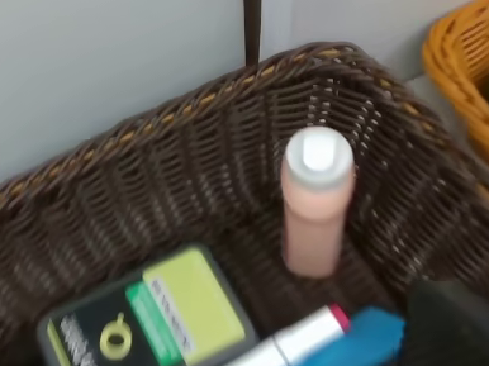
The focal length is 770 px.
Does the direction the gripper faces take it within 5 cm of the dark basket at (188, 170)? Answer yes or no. no
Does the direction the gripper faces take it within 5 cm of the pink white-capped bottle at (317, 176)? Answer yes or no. no
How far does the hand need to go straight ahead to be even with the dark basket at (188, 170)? 26.8 cm
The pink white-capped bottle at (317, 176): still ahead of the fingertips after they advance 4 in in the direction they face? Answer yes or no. yes
